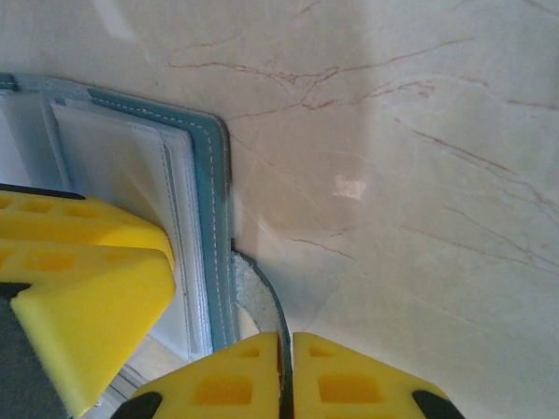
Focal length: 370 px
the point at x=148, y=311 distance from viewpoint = 0.10 metres.
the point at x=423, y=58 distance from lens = 0.06 metres.
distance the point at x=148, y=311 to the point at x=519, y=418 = 0.09 metres.
